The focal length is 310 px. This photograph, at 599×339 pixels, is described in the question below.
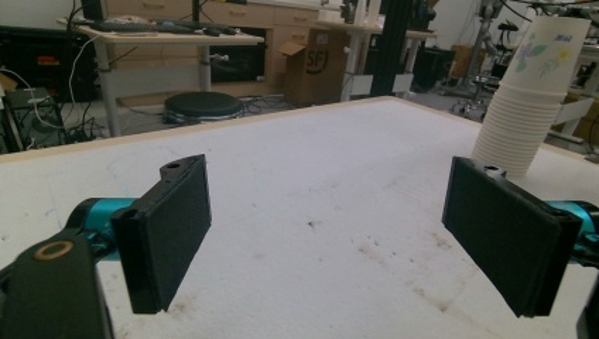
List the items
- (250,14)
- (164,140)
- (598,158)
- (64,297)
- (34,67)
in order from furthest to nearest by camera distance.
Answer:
(250,14) > (34,67) > (598,158) > (164,140) > (64,297)

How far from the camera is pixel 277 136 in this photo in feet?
1.487

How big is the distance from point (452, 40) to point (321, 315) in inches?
175.61

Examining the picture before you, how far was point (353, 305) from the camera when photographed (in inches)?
7.96

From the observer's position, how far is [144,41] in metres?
1.192

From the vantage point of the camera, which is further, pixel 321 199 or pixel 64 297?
pixel 321 199

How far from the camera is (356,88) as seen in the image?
7.634 feet

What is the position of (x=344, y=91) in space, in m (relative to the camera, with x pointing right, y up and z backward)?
(0.356, 0.632, -2.469)

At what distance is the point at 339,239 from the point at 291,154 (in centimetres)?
16.7

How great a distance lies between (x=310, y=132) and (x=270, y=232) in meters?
0.254

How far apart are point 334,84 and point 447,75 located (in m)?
1.678

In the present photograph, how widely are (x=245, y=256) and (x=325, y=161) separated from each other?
7.68 inches

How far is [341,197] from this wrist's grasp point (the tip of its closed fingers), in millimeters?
213

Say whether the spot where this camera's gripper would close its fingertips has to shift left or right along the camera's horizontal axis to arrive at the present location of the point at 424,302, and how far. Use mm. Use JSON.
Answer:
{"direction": "right", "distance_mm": 77}

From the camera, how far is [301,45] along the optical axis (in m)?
2.629

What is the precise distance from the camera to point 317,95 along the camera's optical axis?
2.779 meters

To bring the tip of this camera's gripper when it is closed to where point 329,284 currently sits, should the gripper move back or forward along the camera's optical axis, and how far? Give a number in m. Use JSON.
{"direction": "forward", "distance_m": 0.103}

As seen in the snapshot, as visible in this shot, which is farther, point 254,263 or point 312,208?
point 312,208

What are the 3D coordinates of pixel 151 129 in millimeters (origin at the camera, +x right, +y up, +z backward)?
(-963, 263, -1989)

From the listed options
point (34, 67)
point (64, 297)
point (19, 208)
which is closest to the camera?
point (64, 297)

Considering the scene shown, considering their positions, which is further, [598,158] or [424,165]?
[598,158]

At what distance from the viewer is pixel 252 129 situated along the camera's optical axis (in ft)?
1.539

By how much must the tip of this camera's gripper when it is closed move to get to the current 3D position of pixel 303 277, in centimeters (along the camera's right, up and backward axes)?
(-0.7, -7.0, -10.6)

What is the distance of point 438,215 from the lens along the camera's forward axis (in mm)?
311

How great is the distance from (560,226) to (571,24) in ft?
1.323

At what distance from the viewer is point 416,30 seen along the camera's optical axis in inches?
107.76

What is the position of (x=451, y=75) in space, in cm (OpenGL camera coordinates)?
(185.5, 115.1, -373.3)
